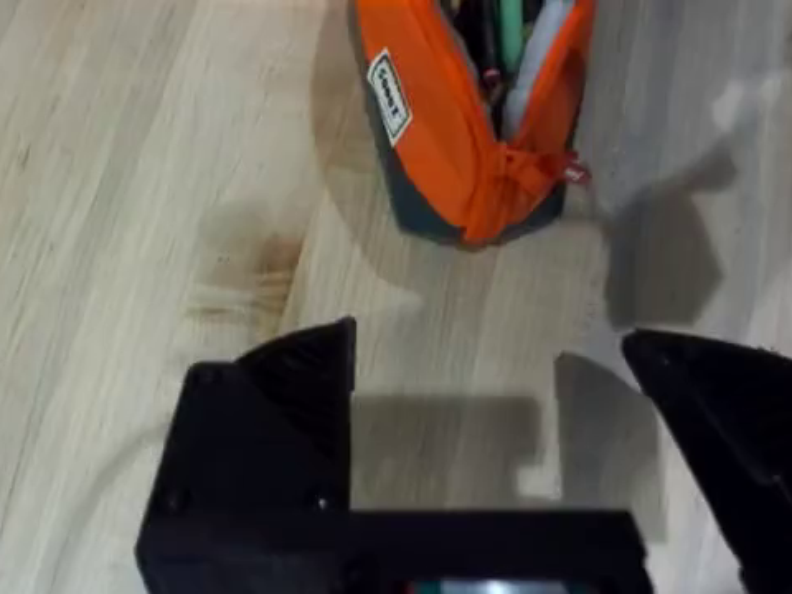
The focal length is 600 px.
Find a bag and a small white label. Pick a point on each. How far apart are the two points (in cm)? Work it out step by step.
Bag: pixel (477, 188), depth ≈ 23.5 cm
Small white label: pixel (396, 113), depth ≈ 25.6 cm
Difference in the image plane ≈ 4.7 cm
Depth difference = 25.6 − 23.5 = 2.1 cm
Distance = √(difference in the image plane² + depth difference²) = √(4.7² + 2.1²) = 5.1 cm
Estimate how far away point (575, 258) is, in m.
0.289
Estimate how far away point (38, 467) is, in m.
0.266
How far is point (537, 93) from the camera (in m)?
0.220
